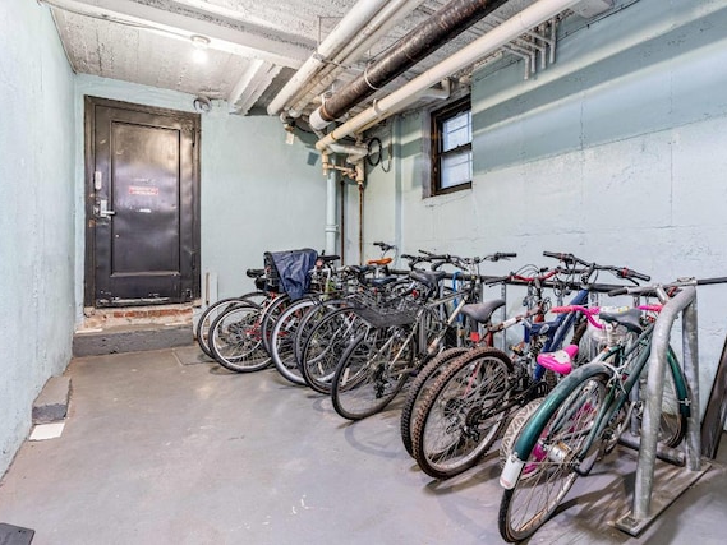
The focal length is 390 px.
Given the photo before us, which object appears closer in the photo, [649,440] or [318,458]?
[649,440]

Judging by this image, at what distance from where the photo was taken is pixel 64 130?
339 centimetres

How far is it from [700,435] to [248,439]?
91.7 inches

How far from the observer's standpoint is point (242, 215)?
484 cm

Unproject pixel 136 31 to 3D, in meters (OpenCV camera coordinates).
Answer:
(-1.87, -1.99, 3.26)

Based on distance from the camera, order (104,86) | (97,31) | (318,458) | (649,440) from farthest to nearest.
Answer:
(104,86), (97,31), (318,458), (649,440)

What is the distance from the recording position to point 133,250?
14.1ft

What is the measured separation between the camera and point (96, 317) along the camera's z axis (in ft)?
13.6

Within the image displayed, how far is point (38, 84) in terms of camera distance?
8.25 feet

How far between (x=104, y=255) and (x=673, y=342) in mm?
5023

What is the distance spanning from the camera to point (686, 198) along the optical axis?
2292mm

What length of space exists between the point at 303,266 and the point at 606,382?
246 centimetres

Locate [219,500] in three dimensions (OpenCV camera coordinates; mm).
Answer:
(-587, 933, 1604)

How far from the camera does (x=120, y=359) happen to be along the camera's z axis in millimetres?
3753

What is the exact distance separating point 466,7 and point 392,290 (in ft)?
5.99

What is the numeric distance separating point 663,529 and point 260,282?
3267 millimetres

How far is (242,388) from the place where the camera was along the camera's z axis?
9.71 feet

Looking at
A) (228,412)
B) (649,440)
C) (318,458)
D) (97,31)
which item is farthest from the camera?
(97,31)

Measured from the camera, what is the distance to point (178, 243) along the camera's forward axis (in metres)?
4.51

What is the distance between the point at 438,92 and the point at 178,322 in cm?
373

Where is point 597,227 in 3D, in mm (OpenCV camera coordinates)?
(1689, -322, 2759)

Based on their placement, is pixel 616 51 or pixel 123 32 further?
pixel 123 32
